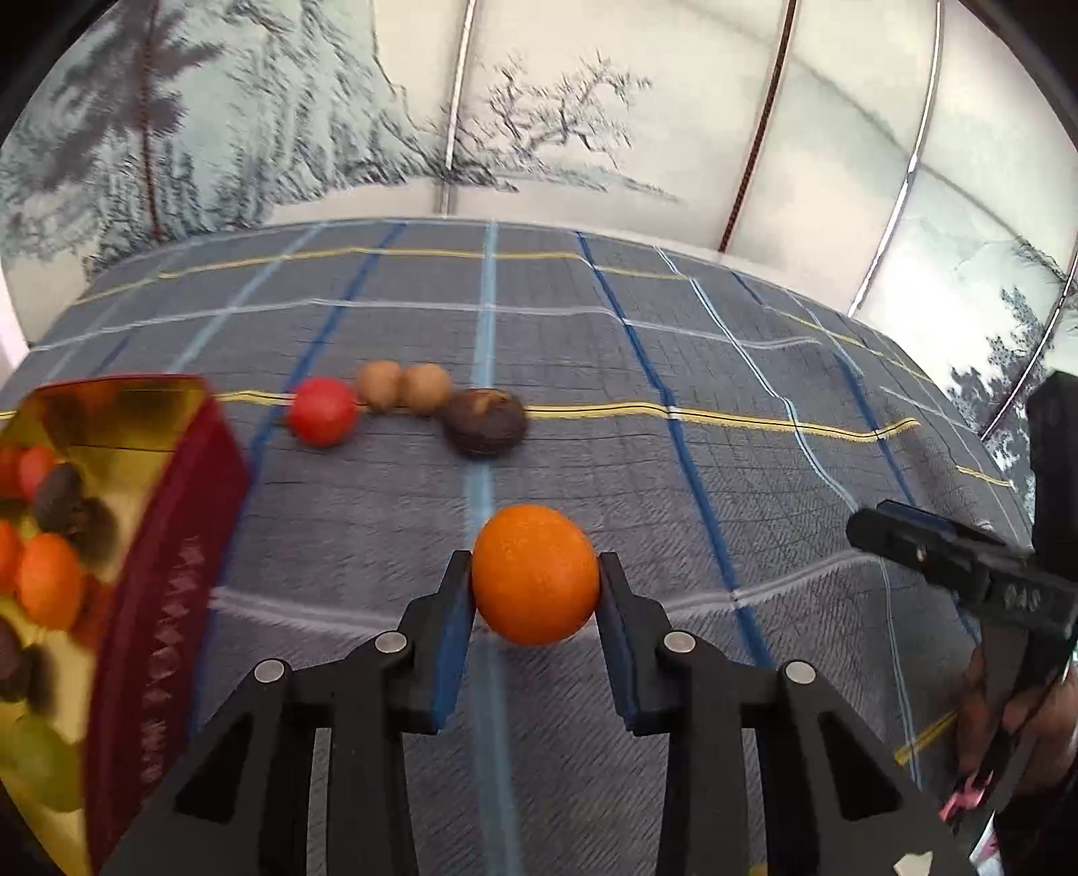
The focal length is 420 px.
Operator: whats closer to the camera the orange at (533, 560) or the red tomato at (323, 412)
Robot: The orange sits closer.
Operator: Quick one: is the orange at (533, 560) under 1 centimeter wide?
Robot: Nope
